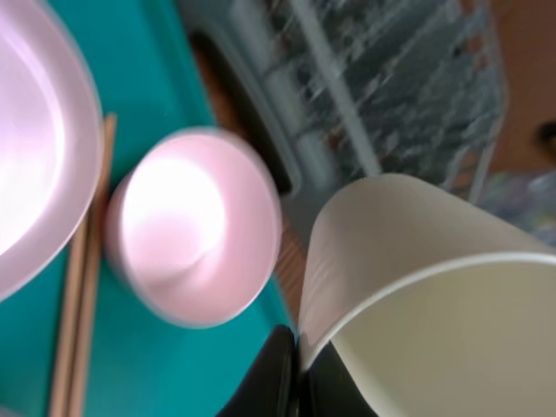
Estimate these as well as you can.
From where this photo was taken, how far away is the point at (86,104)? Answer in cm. 22 centimetres
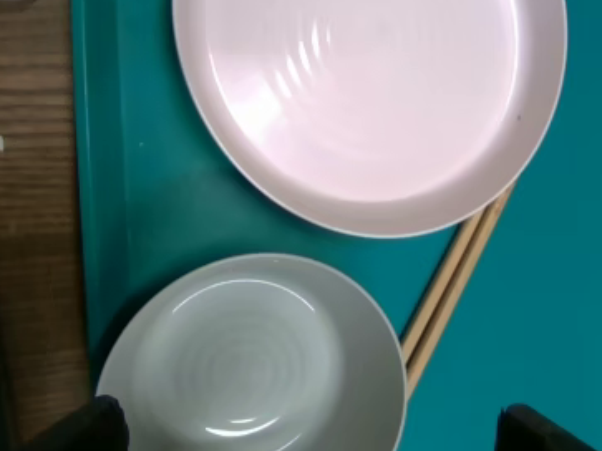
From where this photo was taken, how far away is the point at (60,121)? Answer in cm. 22 centimetres
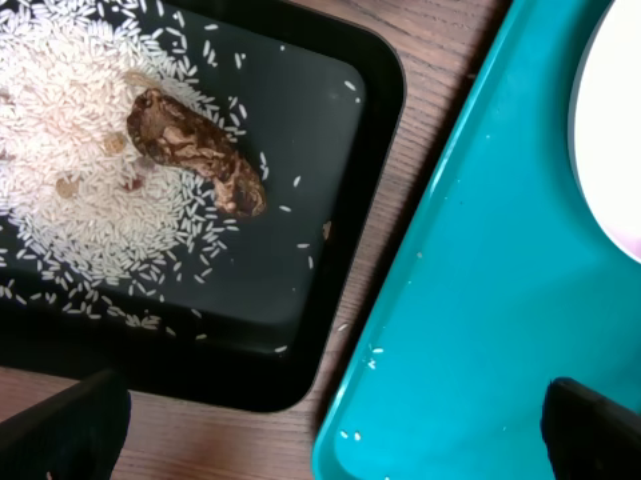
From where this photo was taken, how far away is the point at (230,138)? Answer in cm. 22 centimetres
